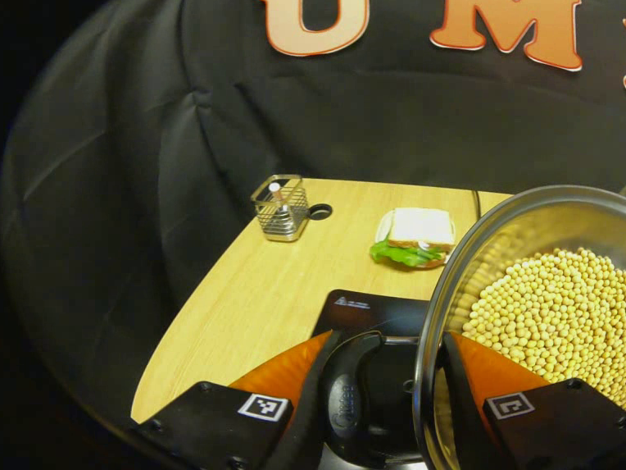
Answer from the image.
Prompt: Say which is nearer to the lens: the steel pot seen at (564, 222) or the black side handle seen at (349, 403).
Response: Of the steel pot seen at (564, 222) and the black side handle seen at (349, 403), the one in front from the camera's view is the black side handle.

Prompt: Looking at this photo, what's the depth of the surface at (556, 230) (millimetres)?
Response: Along the camera's viewing axis, the surface at (556, 230) is 136 mm out.

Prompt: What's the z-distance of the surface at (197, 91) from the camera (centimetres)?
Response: The surface at (197, 91) appears at a camera distance of 63.1 cm.

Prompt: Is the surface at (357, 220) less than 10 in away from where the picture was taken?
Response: nope

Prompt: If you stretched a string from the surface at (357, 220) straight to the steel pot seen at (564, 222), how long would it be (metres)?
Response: distance from the surface at (357, 220) to the steel pot seen at (564, 222) is roughly 0.436 m

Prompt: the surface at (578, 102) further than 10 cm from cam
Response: yep

